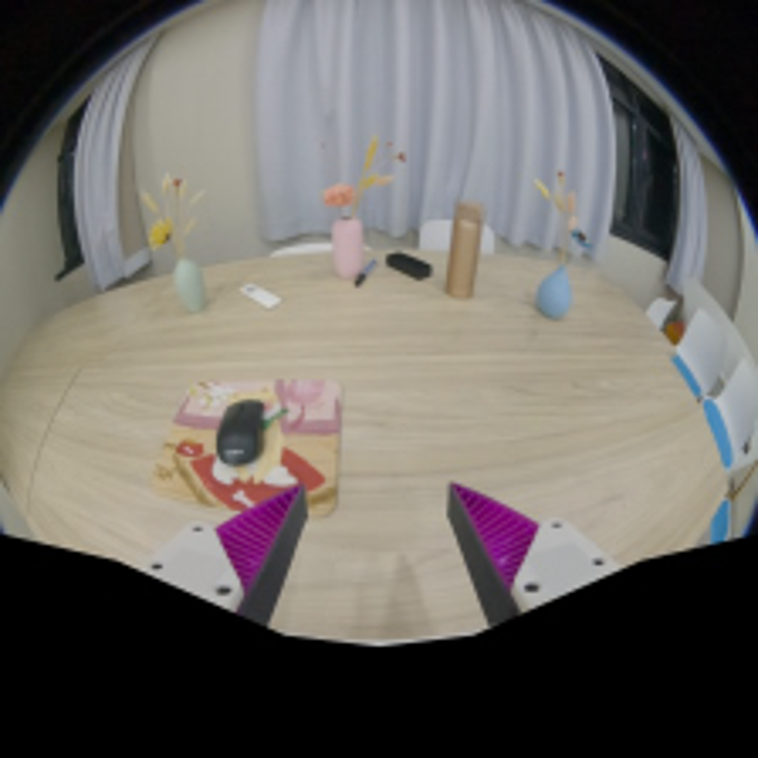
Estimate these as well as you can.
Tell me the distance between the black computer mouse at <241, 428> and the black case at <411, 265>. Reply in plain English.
From the black computer mouse at <241, 428> to the black case at <411, 265> it is 551 mm.
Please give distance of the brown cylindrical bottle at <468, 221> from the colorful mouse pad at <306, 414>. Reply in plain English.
The Euclidean distance from the brown cylindrical bottle at <468, 221> to the colorful mouse pad at <306, 414> measures 465 mm.
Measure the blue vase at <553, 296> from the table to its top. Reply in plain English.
In this pose, the height of the blue vase at <553, 296> is 114 mm.
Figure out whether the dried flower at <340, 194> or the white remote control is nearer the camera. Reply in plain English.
Measured from the camera, the closer of the white remote control and the dried flower at <340, 194> is the dried flower.
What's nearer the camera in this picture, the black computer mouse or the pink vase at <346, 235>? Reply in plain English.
Between the black computer mouse and the pink vase at <346, 235>, the one that comes first in depth is the black computer mouse.
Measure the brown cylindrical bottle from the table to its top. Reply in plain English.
The brown cylindrical bottle stands 201 mm high.
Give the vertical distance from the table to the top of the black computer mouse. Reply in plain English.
The top of the black computer mouse is 37 mm above the table.
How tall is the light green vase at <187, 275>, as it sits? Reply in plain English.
The light green vase at <187, 275> stands 126 mm high.
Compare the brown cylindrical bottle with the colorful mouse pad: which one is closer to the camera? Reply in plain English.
Of the colorful mouse pad and the brown cylindrical bottle, the one nearer the lens is the colorful mouse pad.
